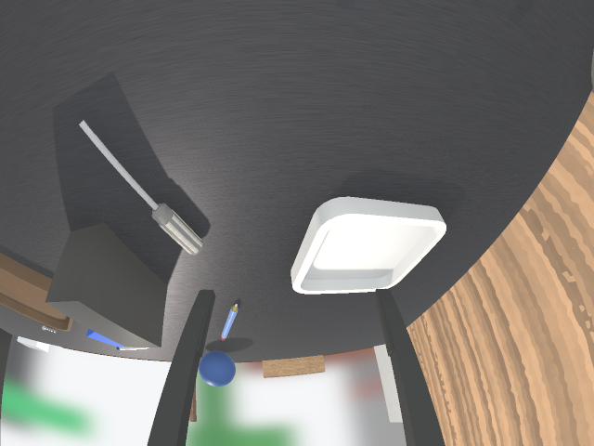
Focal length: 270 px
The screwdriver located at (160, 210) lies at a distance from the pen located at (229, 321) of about 19.4 centimetres.
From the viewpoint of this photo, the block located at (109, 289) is 14.8 centimetres away.
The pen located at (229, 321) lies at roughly 29.3 centimetres from the camera.
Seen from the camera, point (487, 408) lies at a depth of 28.1 centimetres.
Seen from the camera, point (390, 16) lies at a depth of 8.4 centimetres.
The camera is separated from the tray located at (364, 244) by 20.7 centimetres.
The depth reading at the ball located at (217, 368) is 38.3 centimetres.
